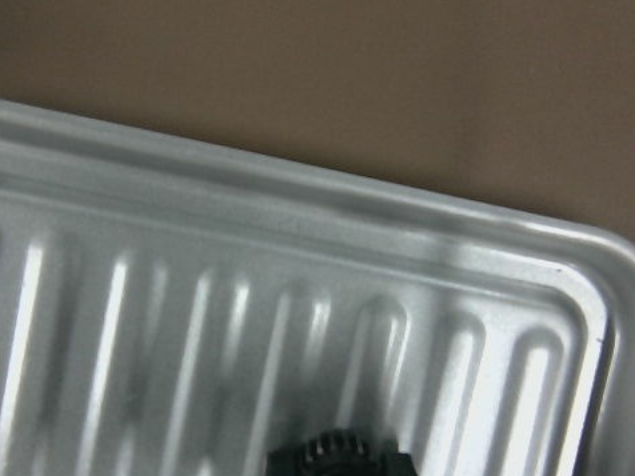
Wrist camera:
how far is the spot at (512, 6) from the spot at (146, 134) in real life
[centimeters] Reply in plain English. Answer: About 9.5 centimeters, straight-line.
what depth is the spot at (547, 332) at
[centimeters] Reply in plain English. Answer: Around 15.7 centimeters.
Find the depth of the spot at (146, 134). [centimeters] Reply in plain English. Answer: It's 14.0 centimeters away.
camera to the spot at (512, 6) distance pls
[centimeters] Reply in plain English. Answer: Roughly 15.8 centimeters.
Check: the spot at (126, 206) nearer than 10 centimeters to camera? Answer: No.
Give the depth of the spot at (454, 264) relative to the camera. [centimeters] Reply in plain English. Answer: Somewhere near 15.6 centimeters.
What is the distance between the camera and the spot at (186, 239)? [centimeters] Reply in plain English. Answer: The spot at (186, 239) sits about 15.1 centimeters away.
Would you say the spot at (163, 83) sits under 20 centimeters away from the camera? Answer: Yes.
